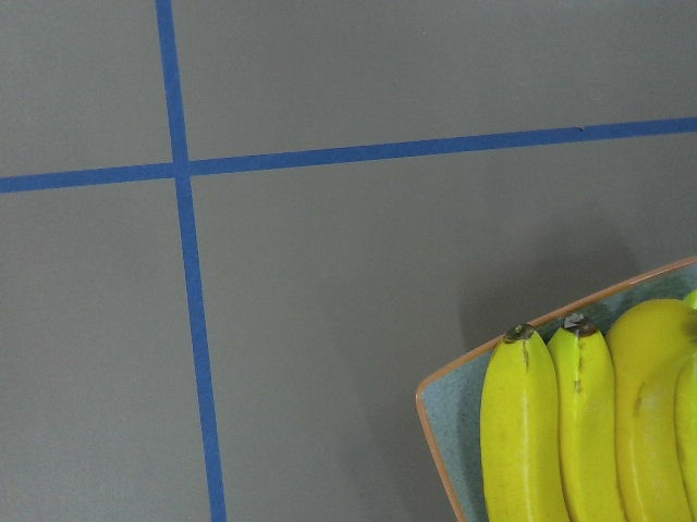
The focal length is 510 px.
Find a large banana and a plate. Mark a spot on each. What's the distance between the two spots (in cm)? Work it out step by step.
Large banana: at (521, 472), depth ≈ 26.5 cm
Plate: at (449, 396), depth ≈ 28.5 cm
Difference in the image plane ≈ 4.9 cm
Depth difference = 28.5 - 26.5 = 2.0 cm
Total distance = √(difference in the image plane² + depth difference²) = √(4.9² + 2.0²) = 5.3 cm
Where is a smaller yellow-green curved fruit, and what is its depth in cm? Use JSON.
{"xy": [686, 390], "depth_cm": 27.8}
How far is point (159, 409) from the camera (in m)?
0.34
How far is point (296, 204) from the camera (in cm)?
33.6
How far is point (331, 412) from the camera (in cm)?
34.3
